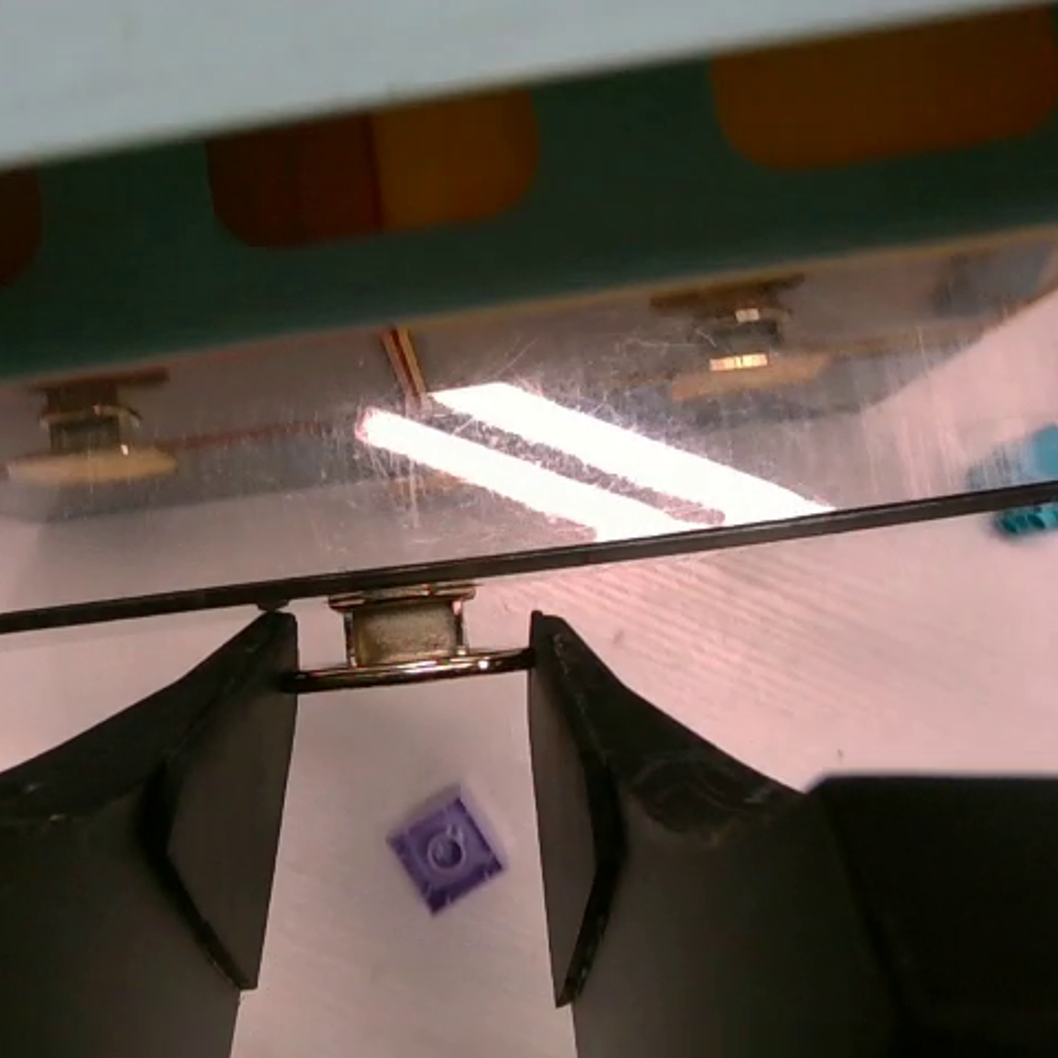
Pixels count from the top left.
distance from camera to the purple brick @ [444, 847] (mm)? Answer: 305 mm
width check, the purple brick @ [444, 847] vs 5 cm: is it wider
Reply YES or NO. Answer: NO
